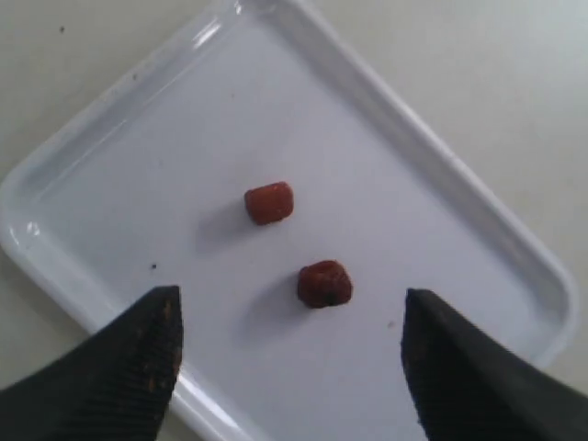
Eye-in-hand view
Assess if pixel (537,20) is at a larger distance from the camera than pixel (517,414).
Yes
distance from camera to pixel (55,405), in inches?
About 2.6 inches
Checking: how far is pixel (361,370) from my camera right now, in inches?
About 9.5 inches
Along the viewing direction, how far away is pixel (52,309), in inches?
About 8.7 inches
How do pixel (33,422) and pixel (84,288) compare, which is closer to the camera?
Pixel (33,422)
